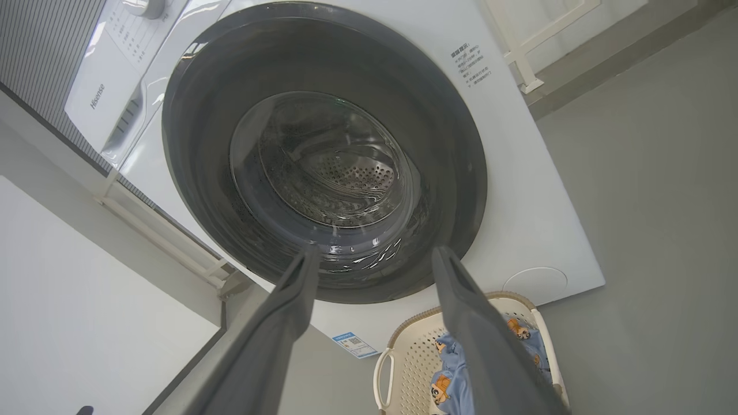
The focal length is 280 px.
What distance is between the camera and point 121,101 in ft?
1.40

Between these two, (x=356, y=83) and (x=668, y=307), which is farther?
(x=668, y=307)

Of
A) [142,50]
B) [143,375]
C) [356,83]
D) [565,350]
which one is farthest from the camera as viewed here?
[143,375]

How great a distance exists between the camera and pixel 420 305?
1.925ft

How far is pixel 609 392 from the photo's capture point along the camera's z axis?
412 mm

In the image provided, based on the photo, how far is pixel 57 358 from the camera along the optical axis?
4.492 feet

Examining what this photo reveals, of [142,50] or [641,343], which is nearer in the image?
[142,50]

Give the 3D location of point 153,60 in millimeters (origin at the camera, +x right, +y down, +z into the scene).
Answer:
(-291, -231, 381)

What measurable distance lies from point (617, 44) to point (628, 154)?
0.56m

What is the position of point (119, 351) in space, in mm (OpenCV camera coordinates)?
(-1310, 649, 1472)

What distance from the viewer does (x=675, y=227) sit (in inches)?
19.70

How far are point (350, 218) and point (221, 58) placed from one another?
1.072 feet

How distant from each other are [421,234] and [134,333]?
1.77 meters

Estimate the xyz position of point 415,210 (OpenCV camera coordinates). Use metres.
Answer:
(0.077, -0.030, 0.440)

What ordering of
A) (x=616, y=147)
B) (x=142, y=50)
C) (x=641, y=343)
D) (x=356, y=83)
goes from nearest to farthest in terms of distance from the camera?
(x=356, y=83)
(x=142, y=50)
(x=641, y=343)
(x=616, y=147)

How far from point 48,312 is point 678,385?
220.8 cm

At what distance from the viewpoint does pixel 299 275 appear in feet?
0.30

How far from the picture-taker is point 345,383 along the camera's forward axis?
2.555ft

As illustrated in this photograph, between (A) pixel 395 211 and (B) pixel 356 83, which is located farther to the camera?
(A) pixel 395 211

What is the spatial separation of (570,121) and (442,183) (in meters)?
0.85

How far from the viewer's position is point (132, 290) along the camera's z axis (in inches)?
57.58

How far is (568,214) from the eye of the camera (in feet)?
1.38

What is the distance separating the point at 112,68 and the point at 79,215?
1525 millimetres
